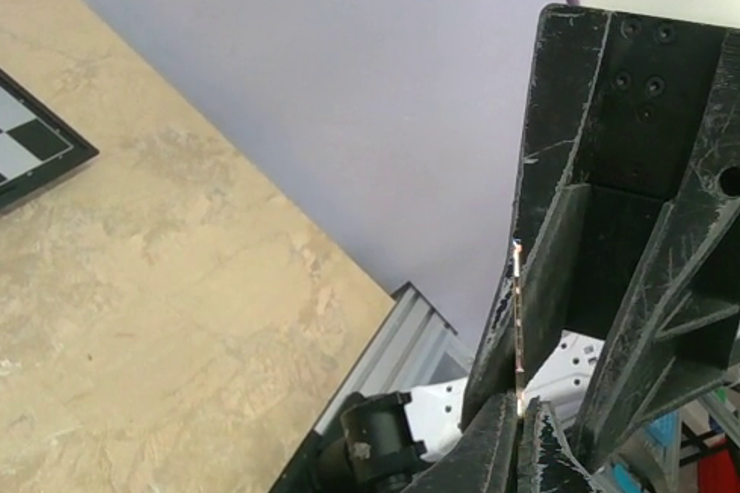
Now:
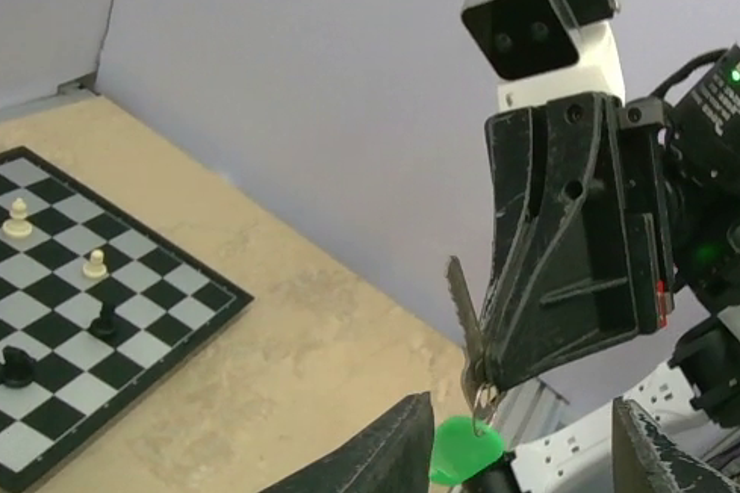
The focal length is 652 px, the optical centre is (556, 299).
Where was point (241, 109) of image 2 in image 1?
out of view
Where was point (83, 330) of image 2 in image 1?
out of view
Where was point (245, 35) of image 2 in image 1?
out of view
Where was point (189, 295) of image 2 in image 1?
[4, 132]
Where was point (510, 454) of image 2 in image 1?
[405, 396]
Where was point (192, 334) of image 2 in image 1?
[5, 185]
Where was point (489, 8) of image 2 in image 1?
moved
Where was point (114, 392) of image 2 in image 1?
out of view
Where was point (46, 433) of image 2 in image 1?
out of view
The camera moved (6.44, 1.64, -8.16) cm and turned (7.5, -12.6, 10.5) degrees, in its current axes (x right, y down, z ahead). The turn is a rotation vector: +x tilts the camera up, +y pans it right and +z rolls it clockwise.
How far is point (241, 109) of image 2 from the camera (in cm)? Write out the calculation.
In image 1: out of view, so can't triangulate
Depth ≈ 90.3 cm
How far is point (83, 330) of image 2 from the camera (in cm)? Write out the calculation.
In image 1: out of view, so can't triangulate
Depth ≈ 65.4 cm
